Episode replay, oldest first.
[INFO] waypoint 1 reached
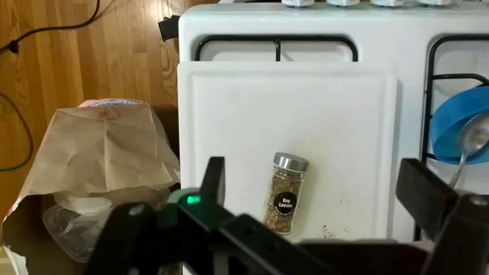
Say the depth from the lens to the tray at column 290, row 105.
16.7 inches
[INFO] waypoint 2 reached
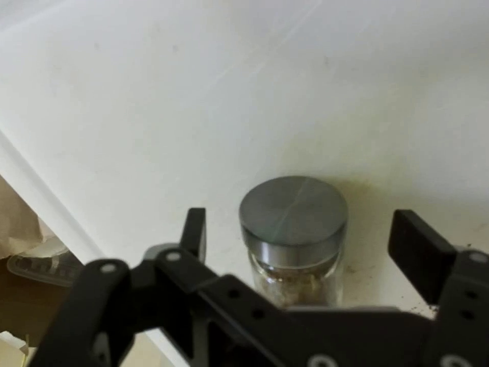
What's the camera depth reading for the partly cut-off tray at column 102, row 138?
6.9 inches
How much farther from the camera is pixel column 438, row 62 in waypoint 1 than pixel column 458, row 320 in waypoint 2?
14.9 inches
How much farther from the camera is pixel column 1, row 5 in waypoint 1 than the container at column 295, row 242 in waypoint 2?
45.5 inches
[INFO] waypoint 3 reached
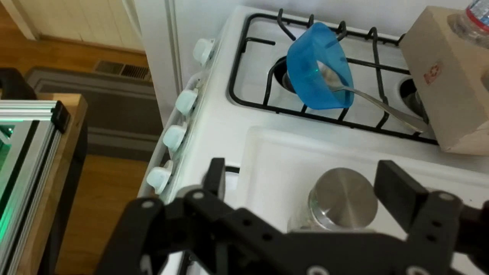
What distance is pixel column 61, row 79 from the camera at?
65.8 inches
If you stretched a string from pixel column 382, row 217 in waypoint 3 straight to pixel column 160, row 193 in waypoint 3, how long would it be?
10.9 inches
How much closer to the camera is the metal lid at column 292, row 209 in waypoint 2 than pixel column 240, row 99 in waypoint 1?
10.4 inches
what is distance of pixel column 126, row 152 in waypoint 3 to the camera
57.7 inches
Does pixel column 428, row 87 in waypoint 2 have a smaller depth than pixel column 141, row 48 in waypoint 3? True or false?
true
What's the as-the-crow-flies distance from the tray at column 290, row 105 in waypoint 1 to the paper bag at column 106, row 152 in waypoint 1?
14.8 inches
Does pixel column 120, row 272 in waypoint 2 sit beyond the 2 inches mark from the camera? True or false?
true
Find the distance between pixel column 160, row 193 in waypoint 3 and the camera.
15.3 inches
